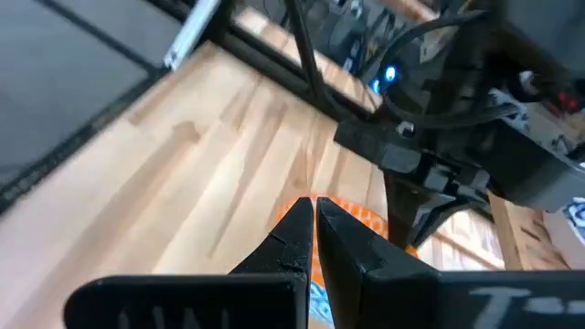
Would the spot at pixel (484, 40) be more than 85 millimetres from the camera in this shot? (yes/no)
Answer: yes
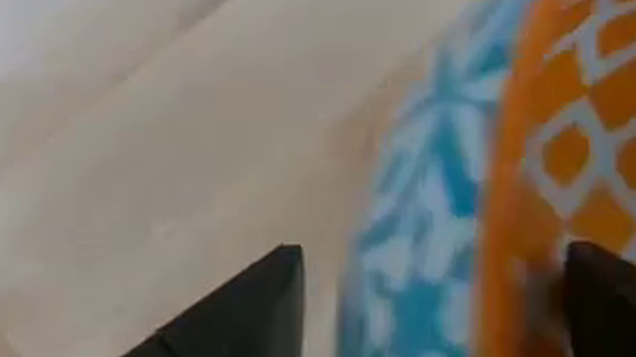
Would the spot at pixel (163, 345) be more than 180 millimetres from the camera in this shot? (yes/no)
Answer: no
